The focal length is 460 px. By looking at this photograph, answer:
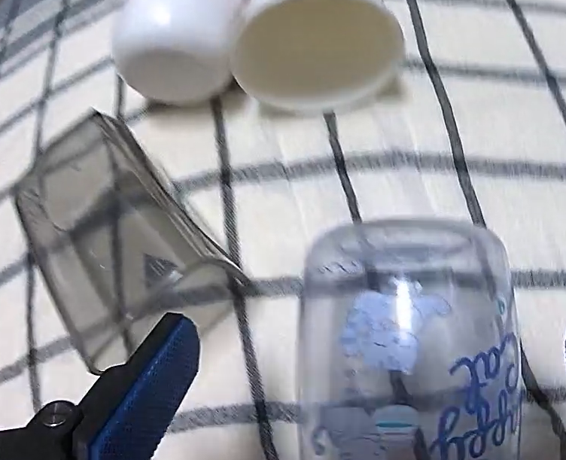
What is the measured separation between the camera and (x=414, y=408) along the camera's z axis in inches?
4.19

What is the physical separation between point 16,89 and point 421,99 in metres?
0.270

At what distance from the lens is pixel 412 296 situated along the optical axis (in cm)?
11.4

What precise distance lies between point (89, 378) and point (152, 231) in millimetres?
95

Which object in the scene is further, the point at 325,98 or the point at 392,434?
the point at 325,98

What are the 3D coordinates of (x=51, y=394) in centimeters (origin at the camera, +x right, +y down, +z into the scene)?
(-12.1, 8.3, 20.2)

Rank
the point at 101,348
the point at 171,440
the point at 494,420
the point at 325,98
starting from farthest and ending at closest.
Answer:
the point at 325,98
the point at 171,440
the point at 101,348
the point at 494,420

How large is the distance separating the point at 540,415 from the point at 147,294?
154mm

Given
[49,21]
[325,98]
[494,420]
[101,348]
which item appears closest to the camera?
[494,420]

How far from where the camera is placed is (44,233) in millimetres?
166

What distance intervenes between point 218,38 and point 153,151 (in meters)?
0.072

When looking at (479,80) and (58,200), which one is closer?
(58,200)

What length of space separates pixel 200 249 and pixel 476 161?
12.5 cm

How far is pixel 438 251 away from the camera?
4.66 inches

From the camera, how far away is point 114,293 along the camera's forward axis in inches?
5.98

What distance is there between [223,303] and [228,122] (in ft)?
0.293

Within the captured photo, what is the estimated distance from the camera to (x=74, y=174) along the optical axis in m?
0.172

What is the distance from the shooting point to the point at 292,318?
0.622 ft

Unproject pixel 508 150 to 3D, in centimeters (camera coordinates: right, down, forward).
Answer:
(10.2, -3.5, 18.9)

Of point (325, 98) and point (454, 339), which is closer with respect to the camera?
point (454, 339)

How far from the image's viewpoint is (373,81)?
200mm

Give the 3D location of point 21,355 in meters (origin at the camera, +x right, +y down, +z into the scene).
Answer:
(-0.143, 0.068, 0.212)

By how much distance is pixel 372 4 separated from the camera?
0.523ft
